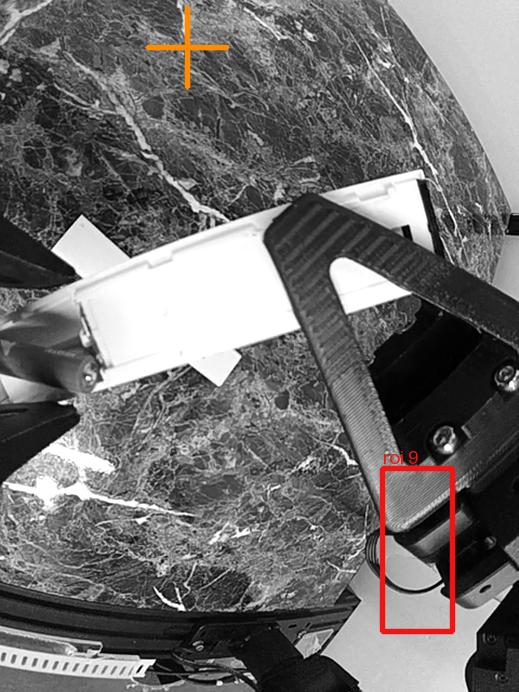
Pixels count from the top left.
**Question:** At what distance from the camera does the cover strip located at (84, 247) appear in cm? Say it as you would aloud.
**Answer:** twenty centimetres

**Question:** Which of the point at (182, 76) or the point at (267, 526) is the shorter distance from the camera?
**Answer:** the point at (182, 76)

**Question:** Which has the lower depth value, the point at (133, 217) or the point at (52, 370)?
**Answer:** the point at (52, 370)

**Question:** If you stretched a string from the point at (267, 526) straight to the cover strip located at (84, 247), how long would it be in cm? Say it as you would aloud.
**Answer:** twenty-nine centimetres

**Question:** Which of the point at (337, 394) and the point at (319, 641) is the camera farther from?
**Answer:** the point at (319, 641)

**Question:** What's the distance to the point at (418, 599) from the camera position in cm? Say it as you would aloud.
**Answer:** forty-two centimetres

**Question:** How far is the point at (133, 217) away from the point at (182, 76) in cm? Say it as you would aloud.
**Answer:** eleven centimetres

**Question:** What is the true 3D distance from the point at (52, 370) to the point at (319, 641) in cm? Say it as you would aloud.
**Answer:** sixty-two centimetres

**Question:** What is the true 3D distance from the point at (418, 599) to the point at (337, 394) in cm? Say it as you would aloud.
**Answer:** fifty-six centimetres

